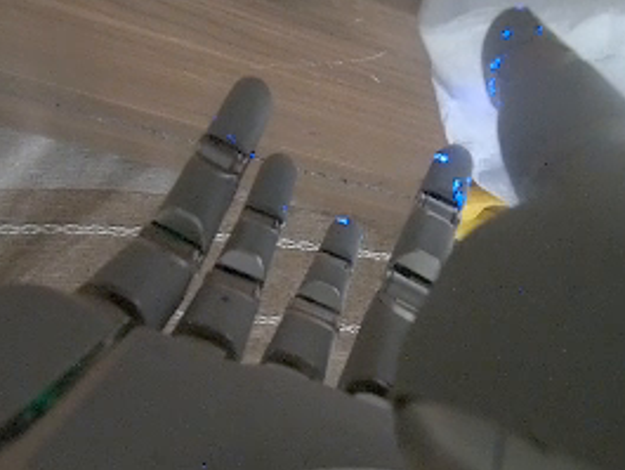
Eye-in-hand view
<question>I want to know how far the surface at (314, 98) is from the camera. Answer in m. Round it. Number only.</question>
<answer>0.30</answer>
<question>I'd like the distance from the camera to the surface at (74, 20). Answer in m. Round it. Number only.</question>
<answer>0.27</answer>
<question>Measure the surface at (331, 187) to the surface at (314, 98), straight line. Answer in m. Round it. Number only.</question>
<answer>0.29</answer>
<question>Do you think the surface at (8, 67) or the surface at (34, 277) is closer to the camera?</question>
<answer>surface at (8, 67)</answer>
<question>Would the surface at (402, 41) be more than 0.1 meters from the camera in this shot?</question>
<answer>Yes</answer>
<question>I'm trying to tell which is farther from the camera, the surface at (380, 86) or the surface at (331, 187).</question>
<answer>surface at (331, 187)</answer>
